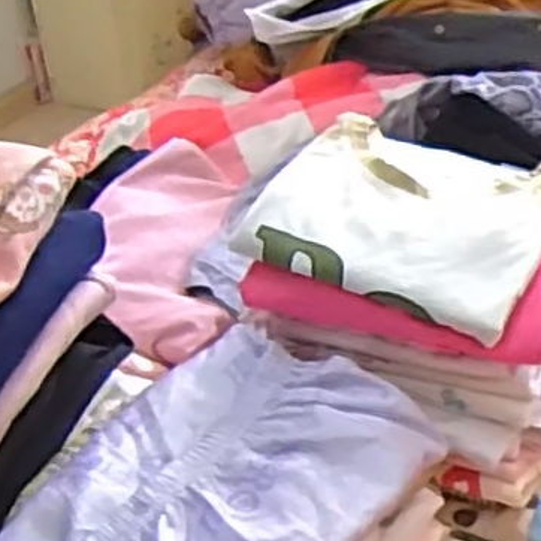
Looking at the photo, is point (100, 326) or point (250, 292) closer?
point (250, 292)

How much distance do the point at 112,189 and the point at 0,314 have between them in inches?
18.61

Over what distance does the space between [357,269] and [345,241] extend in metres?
0.027

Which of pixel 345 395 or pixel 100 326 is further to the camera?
pixel 100 326

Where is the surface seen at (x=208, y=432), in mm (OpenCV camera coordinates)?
(-40, 106, 675)

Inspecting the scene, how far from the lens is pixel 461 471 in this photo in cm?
74.4

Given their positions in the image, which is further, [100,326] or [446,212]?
[100,326]

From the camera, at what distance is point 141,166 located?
122.5cm

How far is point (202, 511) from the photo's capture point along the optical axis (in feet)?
2.002

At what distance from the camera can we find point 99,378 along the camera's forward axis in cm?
81.4

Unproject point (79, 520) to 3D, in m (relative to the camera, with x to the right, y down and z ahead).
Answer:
(-0.112, 0.147, 0.613)

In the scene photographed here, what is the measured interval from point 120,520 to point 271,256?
212 millimetres

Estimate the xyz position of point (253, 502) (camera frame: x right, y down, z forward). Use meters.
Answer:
(-0.010, 0.139, 0.619)

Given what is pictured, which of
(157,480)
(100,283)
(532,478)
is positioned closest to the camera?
(157,480)

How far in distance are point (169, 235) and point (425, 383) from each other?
51.0 centimetres

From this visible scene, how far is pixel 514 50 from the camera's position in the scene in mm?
1427

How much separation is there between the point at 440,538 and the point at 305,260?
0.209 metres

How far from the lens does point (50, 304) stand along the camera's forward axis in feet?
2.477

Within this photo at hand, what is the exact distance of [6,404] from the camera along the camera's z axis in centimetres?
70.7

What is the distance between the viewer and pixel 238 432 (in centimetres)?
67.4

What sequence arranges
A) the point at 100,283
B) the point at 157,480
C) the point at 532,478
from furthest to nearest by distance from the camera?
1. the point at 100,283
2. the point at 532,478
3. the point at 157,480

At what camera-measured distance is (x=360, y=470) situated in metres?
0.634

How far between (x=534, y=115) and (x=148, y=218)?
472 mm
